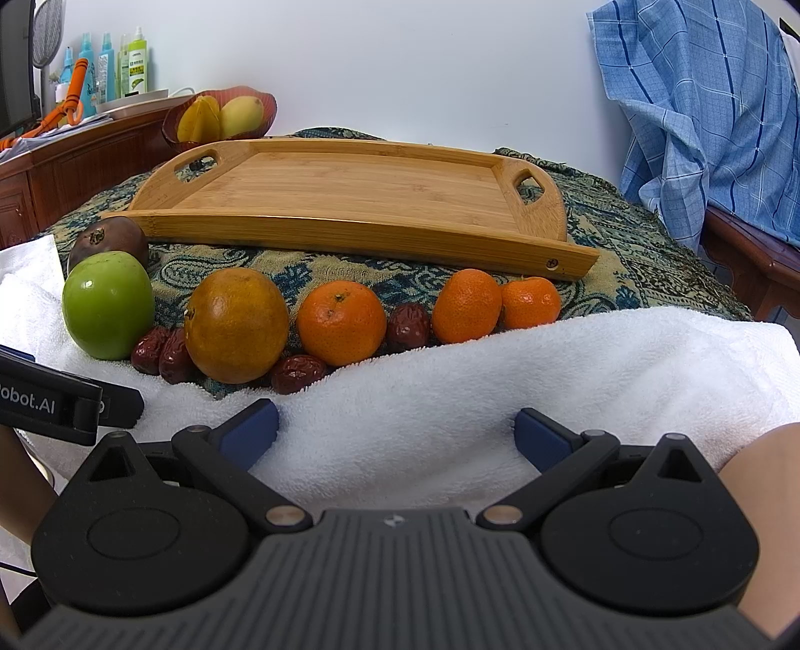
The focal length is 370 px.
Query: Does the left half of the photo contain more or less of the dark purple fruit @ (115,233) than the right half?
Result: more
Query: Coming at the tangerine @ (343,317) from the side opposite the dark purple fruit @ (115,233): is that the right or left in the camera image?
Result: right
